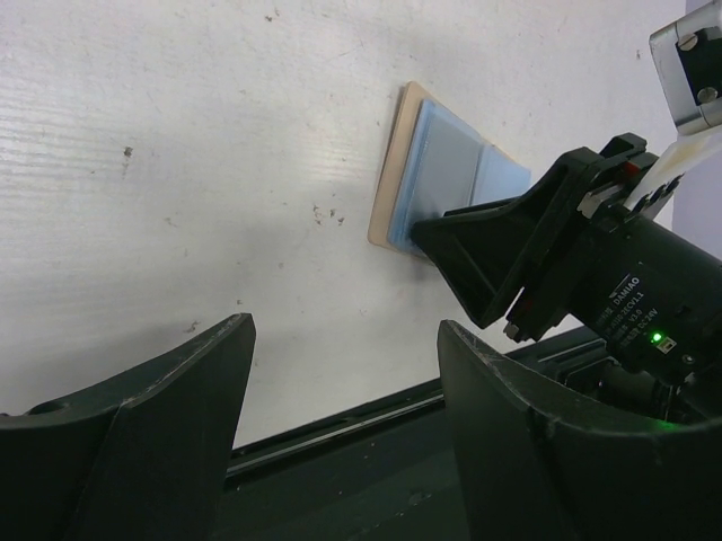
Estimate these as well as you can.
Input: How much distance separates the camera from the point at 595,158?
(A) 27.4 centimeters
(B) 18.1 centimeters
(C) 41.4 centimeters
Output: (B)
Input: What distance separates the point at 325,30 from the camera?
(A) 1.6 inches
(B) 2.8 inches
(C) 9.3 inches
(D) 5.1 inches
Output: (C)
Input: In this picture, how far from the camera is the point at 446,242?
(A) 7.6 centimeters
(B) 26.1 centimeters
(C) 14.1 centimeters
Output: (B)
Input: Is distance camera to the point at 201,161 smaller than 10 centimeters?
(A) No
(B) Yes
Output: (A)
